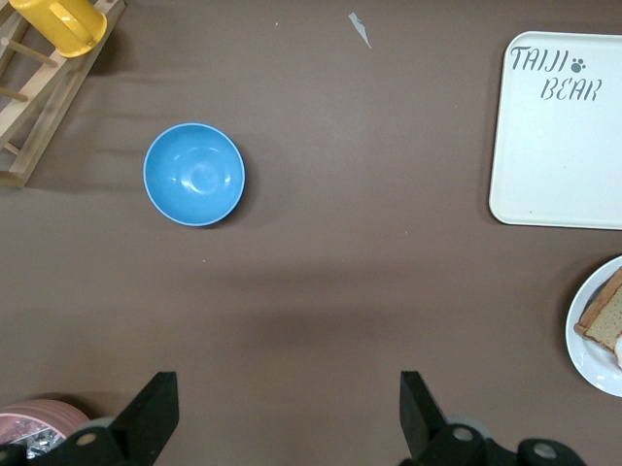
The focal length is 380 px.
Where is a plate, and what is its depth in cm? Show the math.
Position in the image: (558, 143)
Endpoints: (554, 225), (564, 33)
Span in the image = sqrt((564 - 554)^2 + (225 - 33)^2) = 192 px
Real span: about 26.5 cm
Depth = focal length * real span / span in the image = 380 * 26.5 / 192 = 52.4 cm
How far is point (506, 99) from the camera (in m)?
0.52
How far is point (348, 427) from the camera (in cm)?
58.1
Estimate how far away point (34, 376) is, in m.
0.57
